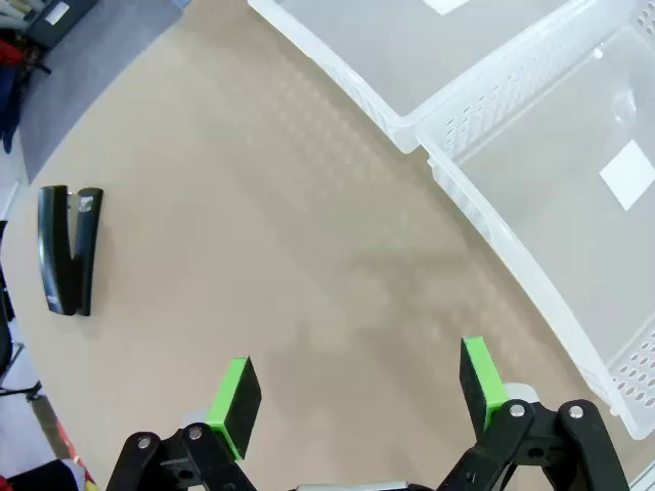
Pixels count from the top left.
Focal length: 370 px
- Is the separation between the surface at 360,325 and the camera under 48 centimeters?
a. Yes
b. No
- a
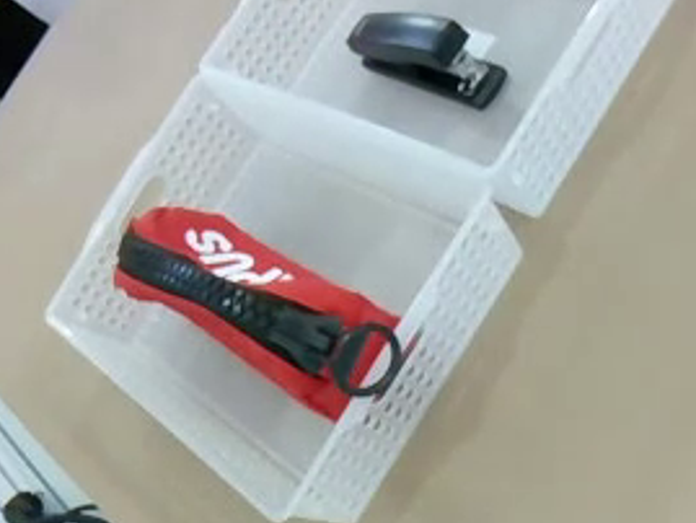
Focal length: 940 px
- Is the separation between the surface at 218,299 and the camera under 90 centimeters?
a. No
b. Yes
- b
